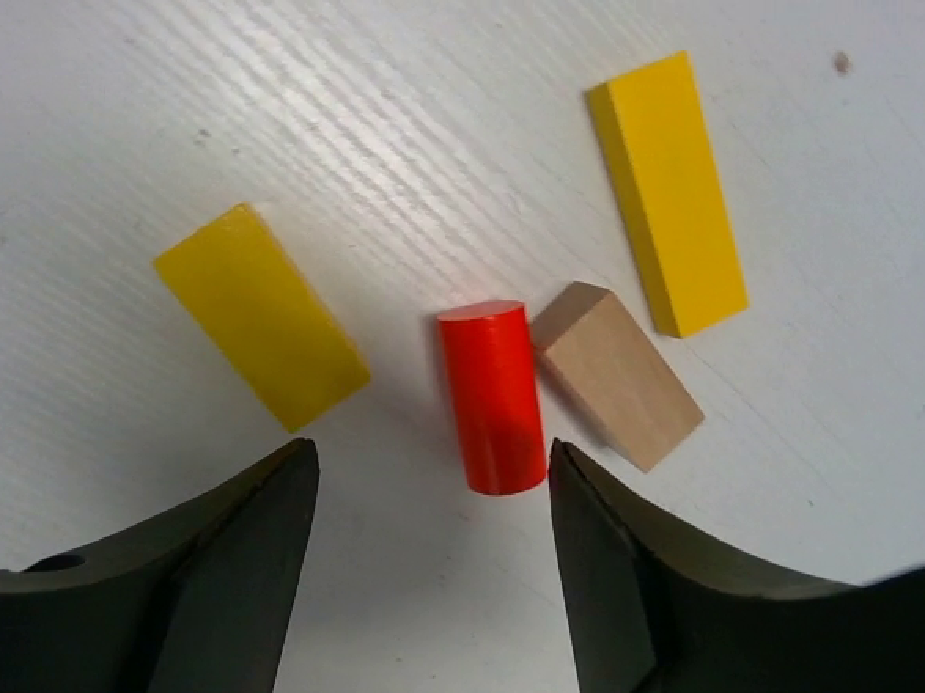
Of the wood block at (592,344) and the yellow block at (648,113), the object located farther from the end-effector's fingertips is the yellow block.
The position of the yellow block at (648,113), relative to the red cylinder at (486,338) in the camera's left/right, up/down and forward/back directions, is 43mm to the right, 60mm up and 6mm forward.
